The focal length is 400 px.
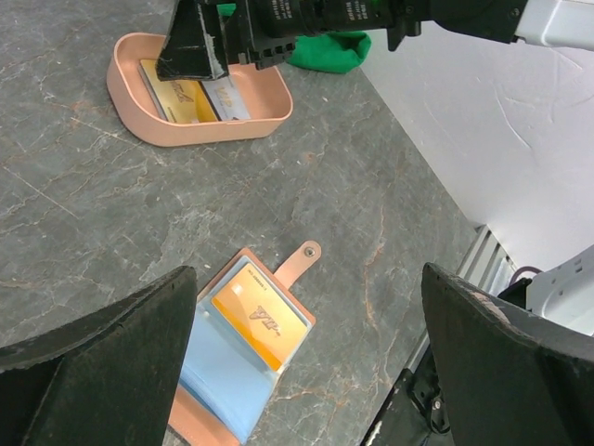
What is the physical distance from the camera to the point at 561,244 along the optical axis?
0.669 meters

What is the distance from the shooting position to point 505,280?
2.237 ft

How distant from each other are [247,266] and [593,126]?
0.547 m

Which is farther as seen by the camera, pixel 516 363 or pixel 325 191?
pixel 325 191

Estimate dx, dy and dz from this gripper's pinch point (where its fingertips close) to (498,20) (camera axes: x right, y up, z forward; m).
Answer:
(0.120, 0.143, 0.091)

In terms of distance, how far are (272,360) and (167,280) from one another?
243 millimetres

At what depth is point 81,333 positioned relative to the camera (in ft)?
0.287

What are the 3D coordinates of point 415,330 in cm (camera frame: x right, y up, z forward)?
(14.8, -13.4, 49.5)

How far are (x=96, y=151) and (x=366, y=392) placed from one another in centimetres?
34.4

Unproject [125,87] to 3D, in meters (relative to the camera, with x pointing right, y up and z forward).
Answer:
(-0.143, 0.113, 0.340)

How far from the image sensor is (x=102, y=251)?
0.319m

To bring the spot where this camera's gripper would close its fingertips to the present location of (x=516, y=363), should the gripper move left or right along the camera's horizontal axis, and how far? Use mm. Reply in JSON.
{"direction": "right", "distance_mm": 40}

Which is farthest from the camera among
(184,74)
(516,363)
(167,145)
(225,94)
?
(225,94)

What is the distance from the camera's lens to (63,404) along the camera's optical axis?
2.79 inches

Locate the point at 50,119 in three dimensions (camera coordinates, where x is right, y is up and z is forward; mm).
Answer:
(-203, 85, 337)

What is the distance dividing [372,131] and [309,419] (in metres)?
0.430

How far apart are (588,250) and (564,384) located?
37.2 centimetres

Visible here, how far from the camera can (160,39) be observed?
387 mm

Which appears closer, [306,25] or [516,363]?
[516,363]

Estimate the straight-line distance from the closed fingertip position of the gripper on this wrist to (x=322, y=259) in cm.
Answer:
30.4

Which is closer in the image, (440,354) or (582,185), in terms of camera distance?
(440,354)

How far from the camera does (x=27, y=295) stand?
10.93 inches

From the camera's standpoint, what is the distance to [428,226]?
0.610 m

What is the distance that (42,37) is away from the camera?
36.2 cm

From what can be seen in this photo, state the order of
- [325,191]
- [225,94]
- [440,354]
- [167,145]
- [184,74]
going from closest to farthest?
1. [440,354]
2. [184,74]
3. [167,145]
4. [225,94]
5. [325,191]

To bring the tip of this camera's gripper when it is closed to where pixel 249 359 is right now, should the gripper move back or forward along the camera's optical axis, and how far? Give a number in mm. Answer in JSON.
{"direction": "forward", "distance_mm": 189}

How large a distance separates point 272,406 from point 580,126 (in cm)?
58.2
